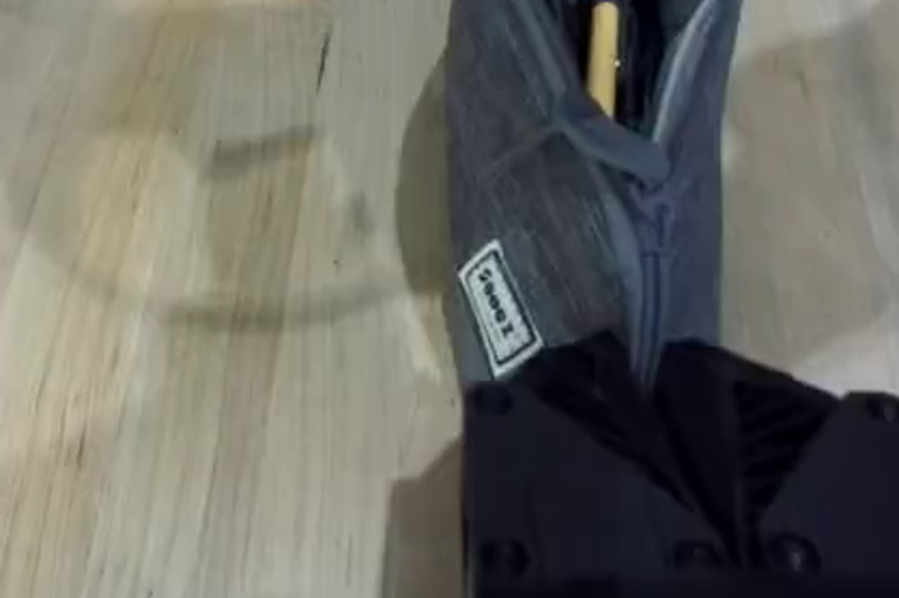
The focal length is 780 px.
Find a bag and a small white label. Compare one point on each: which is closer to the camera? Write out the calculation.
Bag: pixel (586, 190), depth ≈ 19.1 cm
Small white label: pixel (512, 340), depth ≈ 23.0 cm
Depths: 19.1 < 23.0
Closer: bag
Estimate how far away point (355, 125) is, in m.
0.306
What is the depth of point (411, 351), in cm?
26.8
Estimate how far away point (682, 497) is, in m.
0.138
